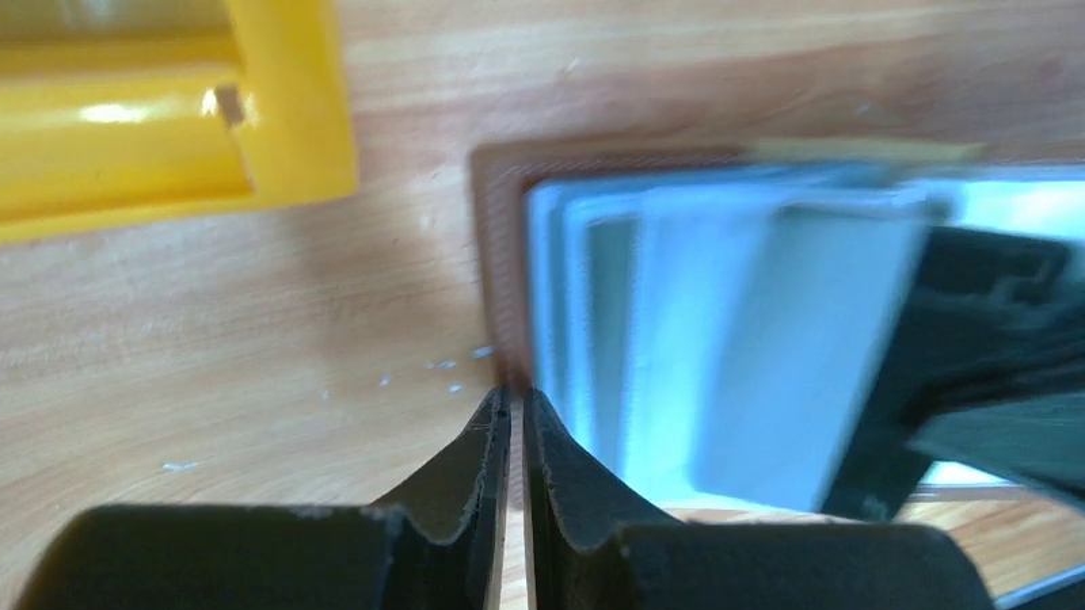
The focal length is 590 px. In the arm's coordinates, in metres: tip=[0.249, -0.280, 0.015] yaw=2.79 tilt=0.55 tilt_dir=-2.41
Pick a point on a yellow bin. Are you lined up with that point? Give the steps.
Yellow bin: at (132, 111)
Spot straight below the gripper: (506, 385)
Gap right in the image ~ -0.060 m
Gap up in the image ~ 0.072 m
Image right, in the arm's axes = (cos(yaw), sin(yaw)) = (cos(2.79), sin(2.79)) = (-0.939, 0.344)
Image up, in the arm's axes = (-sin(yaw), cos(yaw)) = (-0.344, -0.939)
Move = gap right * image right + gap up * image up = -0.060 * (-0.939, 0.344) + 0.072 * (-0.344, -0.939) = (0.032, -0.088) m
Target = tip + move = (0.249, -0.280) + (0.032, -0.088) = (0.281, -0.368) m
Length of the move = sqrt(0.032**2 + (-0.088)**2) = 0.094 m
Lined up (within 0.02 m)? 0.094 >= 0.02, so no
